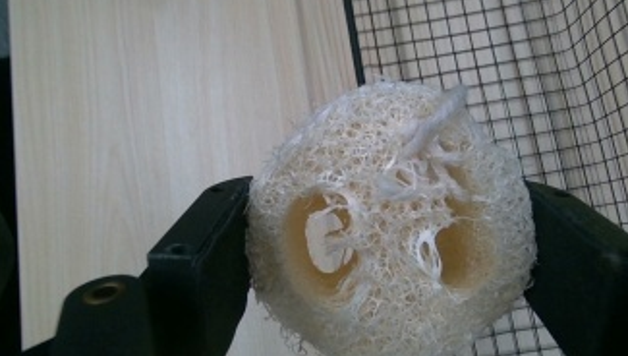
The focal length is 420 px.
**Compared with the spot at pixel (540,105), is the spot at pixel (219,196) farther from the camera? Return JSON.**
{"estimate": false}

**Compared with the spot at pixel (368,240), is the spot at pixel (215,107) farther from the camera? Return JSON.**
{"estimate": true}

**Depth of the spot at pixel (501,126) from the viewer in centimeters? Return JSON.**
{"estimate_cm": 27}

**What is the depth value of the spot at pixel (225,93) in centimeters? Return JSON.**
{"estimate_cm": 30}

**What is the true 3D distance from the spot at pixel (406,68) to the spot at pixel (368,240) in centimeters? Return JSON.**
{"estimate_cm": 23}

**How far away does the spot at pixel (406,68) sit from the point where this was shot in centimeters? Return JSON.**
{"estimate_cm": 28}

